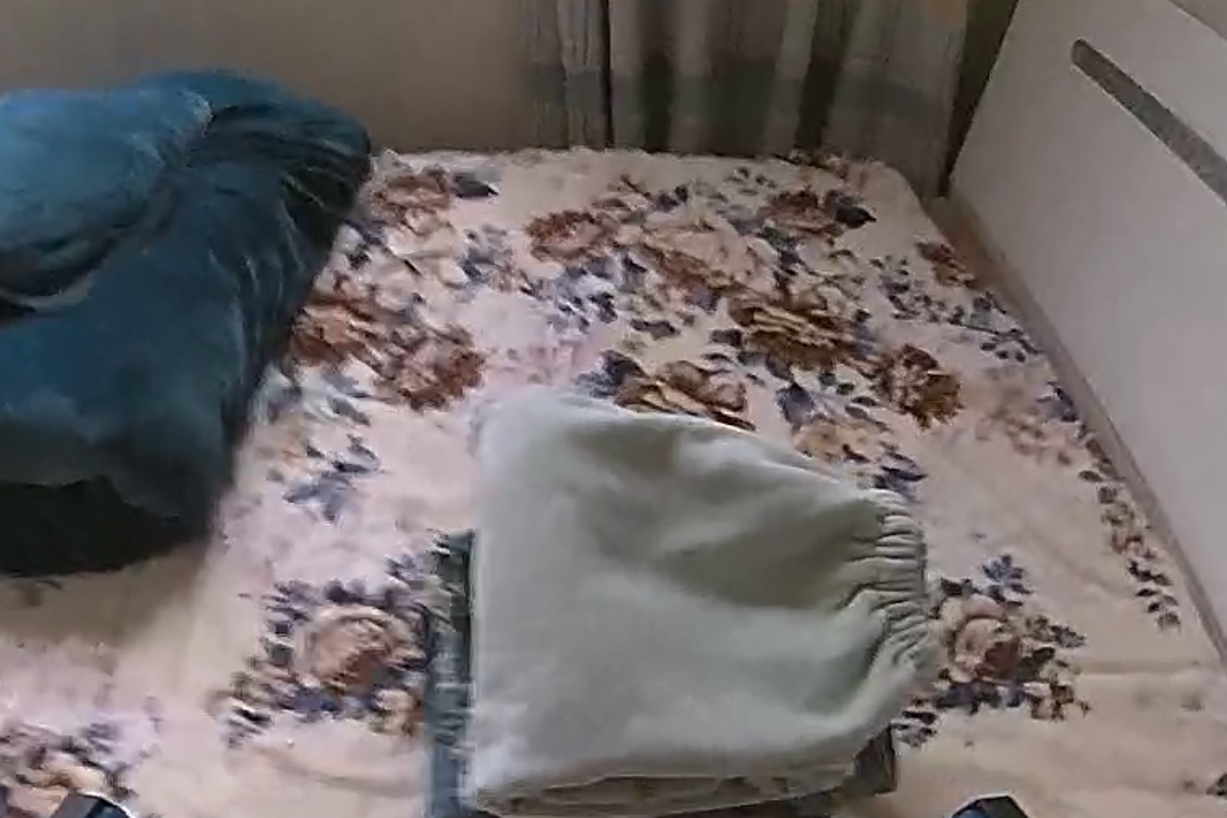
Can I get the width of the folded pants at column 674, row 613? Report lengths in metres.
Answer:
0.283 m wide.
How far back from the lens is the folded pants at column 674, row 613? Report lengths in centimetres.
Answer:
The camera is 59.0 cm from the folded pants at column 674, row 613.
